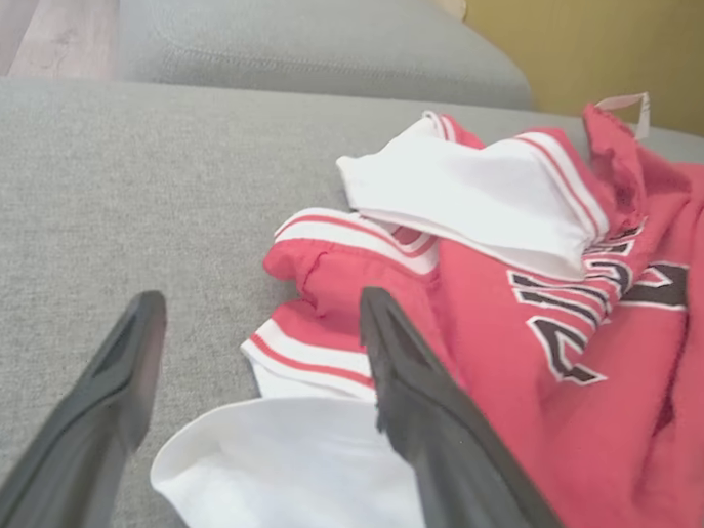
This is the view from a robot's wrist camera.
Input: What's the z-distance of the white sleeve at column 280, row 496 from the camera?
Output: Around 13.3 centimetres.
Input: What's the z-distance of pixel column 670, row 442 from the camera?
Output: Around 19.4 centimetres.
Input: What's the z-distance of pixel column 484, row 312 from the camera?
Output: Around 20.6 centimetres.
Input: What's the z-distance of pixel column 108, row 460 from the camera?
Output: Around 6.8 centimetres.
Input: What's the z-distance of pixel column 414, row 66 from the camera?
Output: Around 66.0 centimetres.
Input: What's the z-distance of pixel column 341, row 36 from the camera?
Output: Around 64.0 centimetres.
